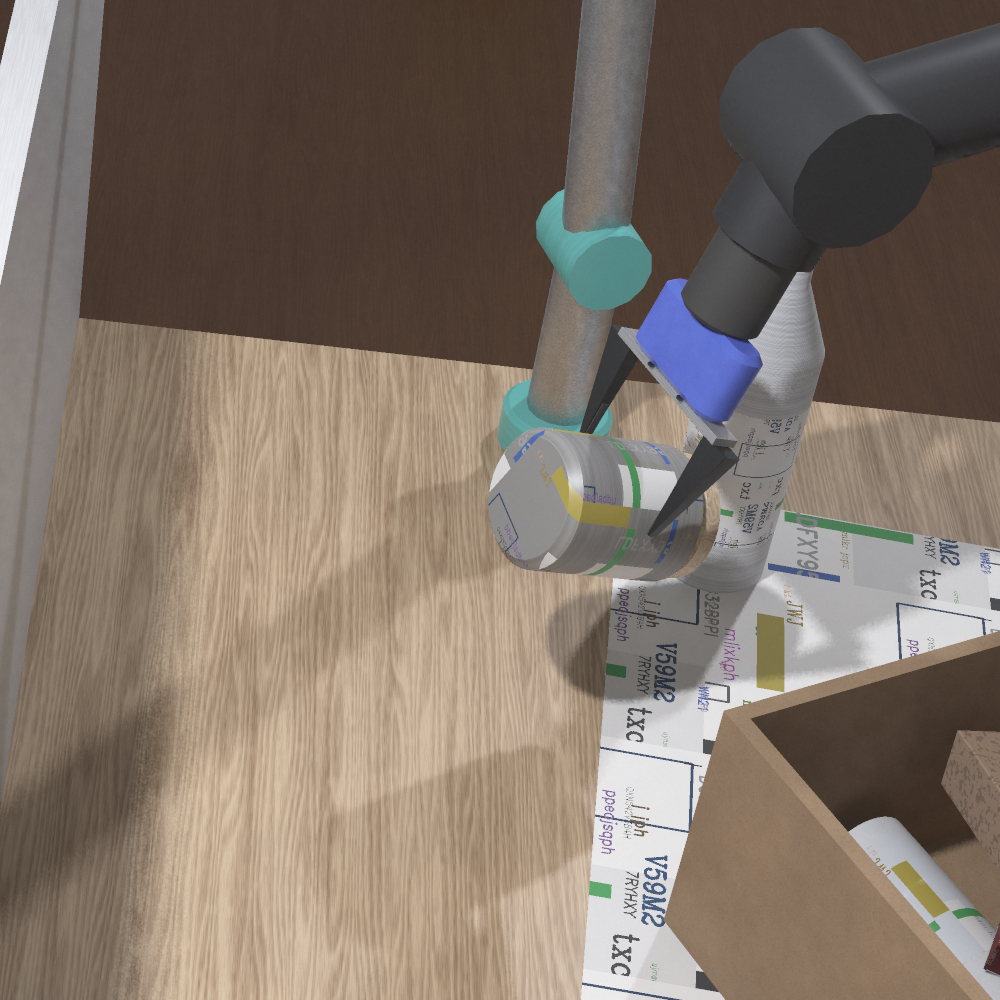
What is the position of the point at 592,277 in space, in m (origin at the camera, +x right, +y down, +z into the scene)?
(0.063, -0.152, 1.826)

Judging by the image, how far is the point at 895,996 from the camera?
1.405 meters

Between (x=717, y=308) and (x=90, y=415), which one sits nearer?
(x=717, y=308)

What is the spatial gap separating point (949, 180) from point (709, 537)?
2.696 meters

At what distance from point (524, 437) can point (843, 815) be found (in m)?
0.297

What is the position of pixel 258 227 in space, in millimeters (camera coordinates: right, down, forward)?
(-342, -386, 3788)

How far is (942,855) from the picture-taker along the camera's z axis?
5.494 feet

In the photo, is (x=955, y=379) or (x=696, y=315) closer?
(x=696, y=315)

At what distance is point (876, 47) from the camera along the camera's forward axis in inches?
179.03

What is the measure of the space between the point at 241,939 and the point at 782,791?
0.323 meters

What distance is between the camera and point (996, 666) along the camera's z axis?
1.592 metres

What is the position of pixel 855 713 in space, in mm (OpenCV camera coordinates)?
(205, 123, 1544)

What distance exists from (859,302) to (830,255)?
0.404 feet

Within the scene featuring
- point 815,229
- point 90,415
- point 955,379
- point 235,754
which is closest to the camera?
point 815,229

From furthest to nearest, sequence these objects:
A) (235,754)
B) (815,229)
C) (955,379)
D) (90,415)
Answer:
(955,379) → (90,415) → (235,754) → (815,229)

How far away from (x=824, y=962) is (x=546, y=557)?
0.293 meters

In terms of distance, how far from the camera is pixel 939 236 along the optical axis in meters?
4.079

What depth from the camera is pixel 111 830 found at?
158.1cm

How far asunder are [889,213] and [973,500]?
0.521 meters

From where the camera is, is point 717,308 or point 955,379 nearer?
point 717,308

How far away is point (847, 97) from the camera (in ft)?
4.830

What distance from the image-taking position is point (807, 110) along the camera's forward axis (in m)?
1.476

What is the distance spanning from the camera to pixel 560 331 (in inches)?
73.74
